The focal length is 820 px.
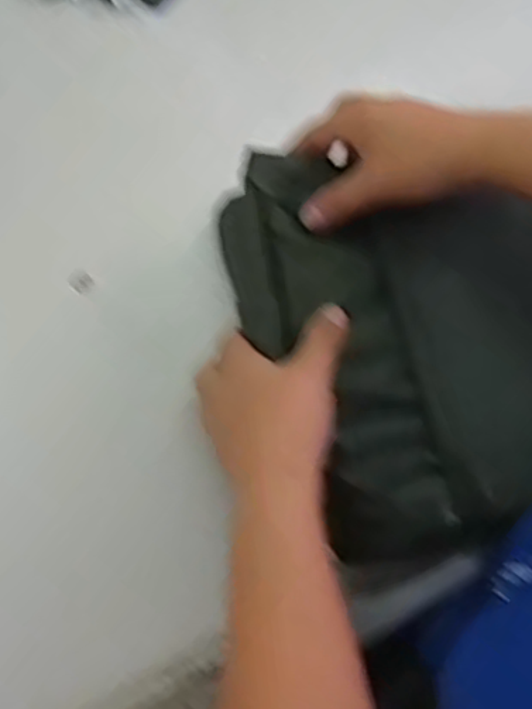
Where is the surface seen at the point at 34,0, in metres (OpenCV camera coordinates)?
(-0.179, -0.274, 0.589)

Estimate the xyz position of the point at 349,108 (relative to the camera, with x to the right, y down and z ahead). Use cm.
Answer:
(5.1, -15.4, 50.0)

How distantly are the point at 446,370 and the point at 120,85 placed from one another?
315mm

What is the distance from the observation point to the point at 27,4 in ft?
1.93

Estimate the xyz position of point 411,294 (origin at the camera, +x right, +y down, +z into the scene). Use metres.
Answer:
(0.087, -0.039, 0.507)

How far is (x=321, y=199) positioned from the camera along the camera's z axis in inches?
19.32

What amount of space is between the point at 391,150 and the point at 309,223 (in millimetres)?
73

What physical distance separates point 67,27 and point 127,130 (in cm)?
9.5

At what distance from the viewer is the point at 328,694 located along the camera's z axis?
379mm

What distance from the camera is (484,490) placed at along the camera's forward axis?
49.4cm

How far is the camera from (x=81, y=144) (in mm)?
592

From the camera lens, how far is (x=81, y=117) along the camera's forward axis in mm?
591

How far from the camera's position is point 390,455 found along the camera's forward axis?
0.49 metres

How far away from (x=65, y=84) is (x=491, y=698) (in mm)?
483

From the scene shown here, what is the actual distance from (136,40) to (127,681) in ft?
1.44

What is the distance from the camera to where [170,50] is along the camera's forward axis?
0.59m

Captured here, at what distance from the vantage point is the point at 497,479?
0.49 m
